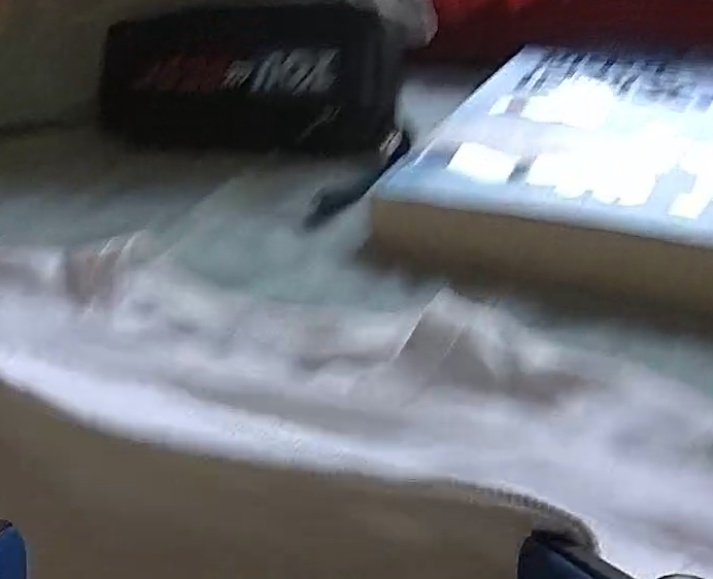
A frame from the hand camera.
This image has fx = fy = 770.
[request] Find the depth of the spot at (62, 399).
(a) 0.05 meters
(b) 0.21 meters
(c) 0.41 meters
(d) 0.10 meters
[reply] (b)
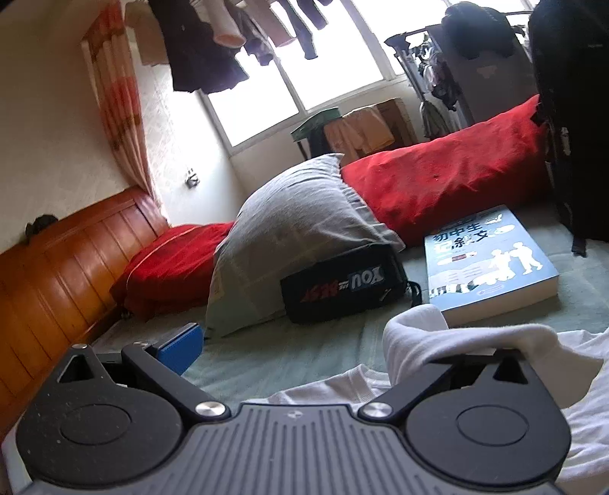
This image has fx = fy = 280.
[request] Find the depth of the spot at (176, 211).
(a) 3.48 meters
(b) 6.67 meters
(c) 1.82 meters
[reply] (c)
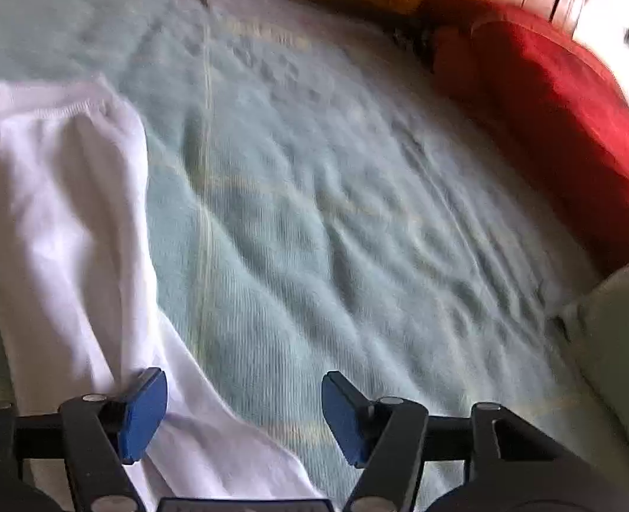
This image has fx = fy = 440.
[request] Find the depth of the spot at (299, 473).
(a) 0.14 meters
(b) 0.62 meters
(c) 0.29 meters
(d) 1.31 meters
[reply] (a)
